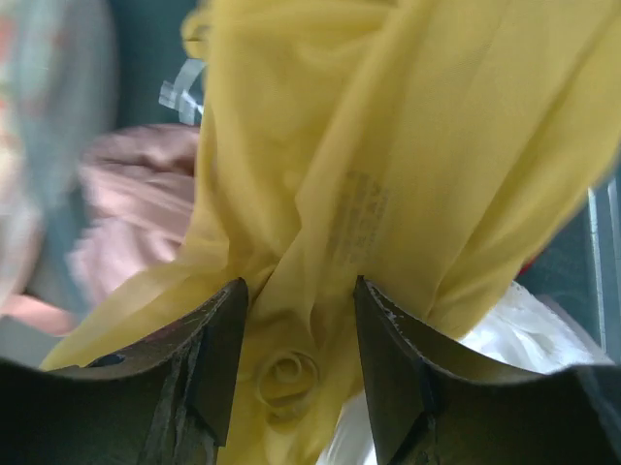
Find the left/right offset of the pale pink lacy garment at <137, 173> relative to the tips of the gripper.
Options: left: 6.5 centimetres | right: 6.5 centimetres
left: 6.5 centimetres

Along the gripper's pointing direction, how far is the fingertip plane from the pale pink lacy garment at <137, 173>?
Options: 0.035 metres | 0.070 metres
0.035 metres

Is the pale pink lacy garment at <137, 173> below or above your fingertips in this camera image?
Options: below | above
above

